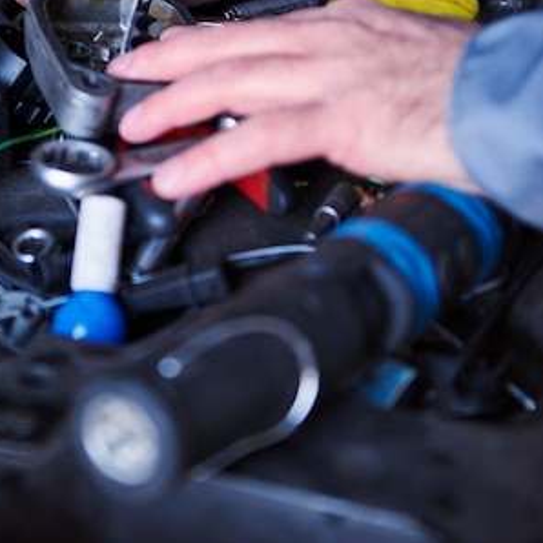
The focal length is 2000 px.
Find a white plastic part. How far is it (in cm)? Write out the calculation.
Location: (99, 243)
Opposite edges: (93, 290), (104, 195)
Apparent span = sqrt((104 - 93)**2 + (290 - 195)**2) = 96 px
Physical span ~ 4.8 cm
Distance from the camera = focal length * physical span / apparent span = 2000 * 4.8 / 96 = 100.0 cm
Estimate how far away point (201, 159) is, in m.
0.992
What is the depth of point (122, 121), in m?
1.027
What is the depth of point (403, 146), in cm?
100.8
